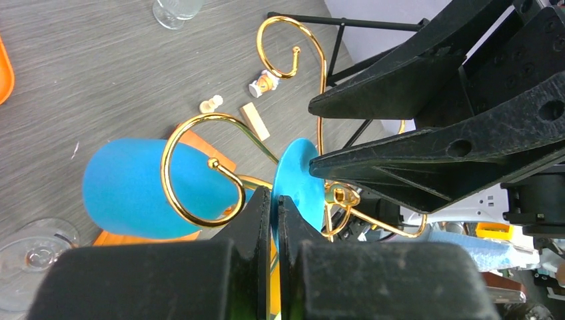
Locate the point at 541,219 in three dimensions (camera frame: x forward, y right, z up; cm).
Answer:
(37.9, 34.5, -7.8)

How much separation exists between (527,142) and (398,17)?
0.722 metres

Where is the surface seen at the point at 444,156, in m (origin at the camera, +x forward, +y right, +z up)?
(0.125, 0.071, 0.002)

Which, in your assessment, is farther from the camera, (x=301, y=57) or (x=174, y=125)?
(x=301, y=57)

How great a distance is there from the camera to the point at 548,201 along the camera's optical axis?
0.380m

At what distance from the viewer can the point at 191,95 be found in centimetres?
50.0

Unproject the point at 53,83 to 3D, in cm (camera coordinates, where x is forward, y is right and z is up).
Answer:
(38.4, -30.9, 10.5)

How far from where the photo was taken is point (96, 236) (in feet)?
1.280

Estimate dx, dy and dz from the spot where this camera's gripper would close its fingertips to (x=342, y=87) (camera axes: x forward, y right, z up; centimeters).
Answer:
(2.6, 4.0, 6.3)

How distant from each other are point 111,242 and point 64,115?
184 mm

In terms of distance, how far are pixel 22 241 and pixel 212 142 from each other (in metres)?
0.339

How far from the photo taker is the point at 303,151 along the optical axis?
0.170 metres

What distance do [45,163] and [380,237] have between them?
2.335 ft

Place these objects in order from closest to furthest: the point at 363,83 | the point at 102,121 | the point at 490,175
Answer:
1. the point at 490,175
2. the point at 363,83
3. the point at 102,121

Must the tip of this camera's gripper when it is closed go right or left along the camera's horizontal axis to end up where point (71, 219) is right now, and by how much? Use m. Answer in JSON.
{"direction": "left", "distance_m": 0.275}

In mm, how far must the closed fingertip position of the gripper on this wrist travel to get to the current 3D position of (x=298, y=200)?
16

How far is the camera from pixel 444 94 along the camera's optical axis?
173 millimetres

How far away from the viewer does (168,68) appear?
1.582 feet

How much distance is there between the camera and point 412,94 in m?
0.178

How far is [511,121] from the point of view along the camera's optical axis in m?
0.108

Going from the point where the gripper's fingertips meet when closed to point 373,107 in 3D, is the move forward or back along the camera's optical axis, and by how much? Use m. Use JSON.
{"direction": "forward", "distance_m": 0.039}

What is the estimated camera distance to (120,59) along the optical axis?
43.9 cm

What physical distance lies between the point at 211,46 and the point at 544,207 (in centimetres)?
57.8

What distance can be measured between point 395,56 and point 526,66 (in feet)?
0.197

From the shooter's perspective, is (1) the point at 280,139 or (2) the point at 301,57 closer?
(1) the point at 280,139

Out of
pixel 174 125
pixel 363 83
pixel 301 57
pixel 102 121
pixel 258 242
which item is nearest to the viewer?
pixel 258 242

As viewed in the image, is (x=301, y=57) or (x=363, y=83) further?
(x=301, y=57)
